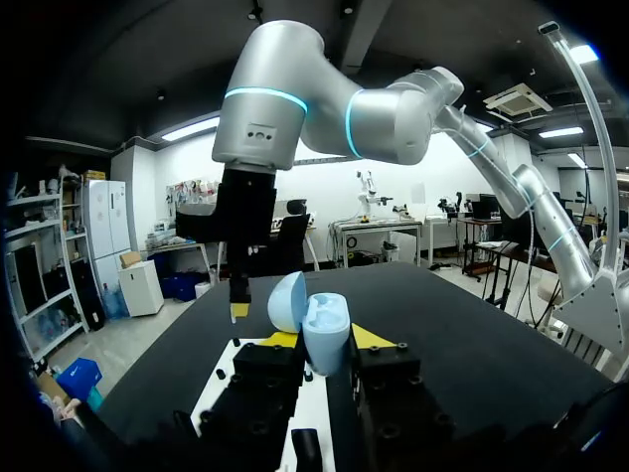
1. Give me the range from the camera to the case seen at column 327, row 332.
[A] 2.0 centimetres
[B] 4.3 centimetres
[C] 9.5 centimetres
[C]
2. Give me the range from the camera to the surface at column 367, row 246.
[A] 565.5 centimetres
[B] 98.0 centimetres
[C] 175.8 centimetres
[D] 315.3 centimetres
[D]
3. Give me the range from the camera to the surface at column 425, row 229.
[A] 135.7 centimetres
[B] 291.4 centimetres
[B]
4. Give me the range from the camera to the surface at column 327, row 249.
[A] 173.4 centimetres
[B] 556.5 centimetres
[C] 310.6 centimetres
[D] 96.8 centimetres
[C]
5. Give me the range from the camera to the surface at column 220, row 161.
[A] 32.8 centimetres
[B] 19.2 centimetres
[B]
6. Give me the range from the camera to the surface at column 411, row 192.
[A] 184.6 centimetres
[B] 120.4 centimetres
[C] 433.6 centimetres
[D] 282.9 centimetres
[D]
